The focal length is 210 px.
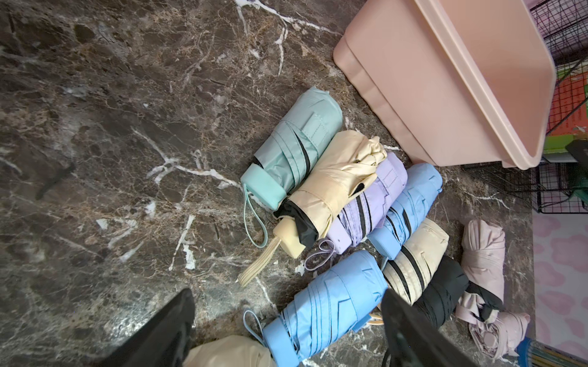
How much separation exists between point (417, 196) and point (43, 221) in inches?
17.05

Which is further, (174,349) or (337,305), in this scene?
(337,305)

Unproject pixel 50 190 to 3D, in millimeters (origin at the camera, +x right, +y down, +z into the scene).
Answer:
(-209, 7, 181)

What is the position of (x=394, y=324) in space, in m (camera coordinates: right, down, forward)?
(0.045, 0.056, 0.086)

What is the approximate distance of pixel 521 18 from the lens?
29.9cm

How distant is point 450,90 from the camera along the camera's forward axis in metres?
0.25

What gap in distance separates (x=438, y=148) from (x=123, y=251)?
1.416 ft

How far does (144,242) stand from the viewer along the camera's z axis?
0.671 ft

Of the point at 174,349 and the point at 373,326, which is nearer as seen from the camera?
the point at 174,349

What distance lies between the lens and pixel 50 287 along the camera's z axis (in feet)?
0.57

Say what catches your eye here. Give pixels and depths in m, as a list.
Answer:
- blue umbrella (331, 302): 0.242 m

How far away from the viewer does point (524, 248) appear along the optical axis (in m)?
0.53

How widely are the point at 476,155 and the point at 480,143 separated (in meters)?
0.02

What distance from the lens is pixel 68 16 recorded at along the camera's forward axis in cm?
19.8

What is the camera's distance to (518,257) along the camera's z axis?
0.51 m

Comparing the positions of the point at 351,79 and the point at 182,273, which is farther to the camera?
the point at 351,79

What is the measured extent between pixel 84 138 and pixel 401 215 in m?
0.39

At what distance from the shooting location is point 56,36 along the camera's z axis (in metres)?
0.19
